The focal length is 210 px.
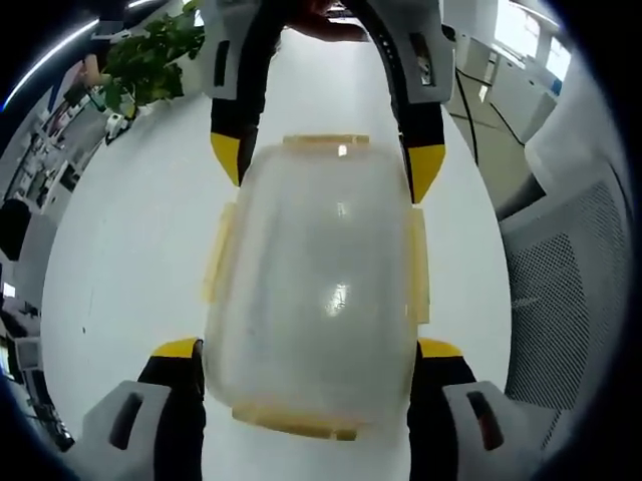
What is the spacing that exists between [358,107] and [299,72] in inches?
7.92

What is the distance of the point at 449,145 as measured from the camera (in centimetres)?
21.8

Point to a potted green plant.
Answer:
(150, 55)

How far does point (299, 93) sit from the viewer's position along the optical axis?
295 millimetres

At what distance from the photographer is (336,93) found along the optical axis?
284 mm

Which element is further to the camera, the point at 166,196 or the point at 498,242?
the point at 166,196

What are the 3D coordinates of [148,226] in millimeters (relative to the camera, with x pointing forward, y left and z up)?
(225, 229, 21)

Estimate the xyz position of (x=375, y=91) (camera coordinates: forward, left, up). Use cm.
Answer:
(28.0, -10.0, 25.2)

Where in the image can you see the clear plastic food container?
[316, 291]

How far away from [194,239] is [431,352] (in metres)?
0.23

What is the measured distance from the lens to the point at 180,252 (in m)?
0.20

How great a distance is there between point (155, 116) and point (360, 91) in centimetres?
55.8

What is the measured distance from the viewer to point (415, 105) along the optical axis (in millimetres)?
74

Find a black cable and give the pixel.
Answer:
(468,113)

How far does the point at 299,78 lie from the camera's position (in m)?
0.33

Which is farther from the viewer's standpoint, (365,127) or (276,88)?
(276,88)

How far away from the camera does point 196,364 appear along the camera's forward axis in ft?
0.24

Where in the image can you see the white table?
(130, 251)

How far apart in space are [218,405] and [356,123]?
1.165ft

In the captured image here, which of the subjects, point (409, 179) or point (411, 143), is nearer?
point (411, 143)

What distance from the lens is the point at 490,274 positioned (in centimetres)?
15.4
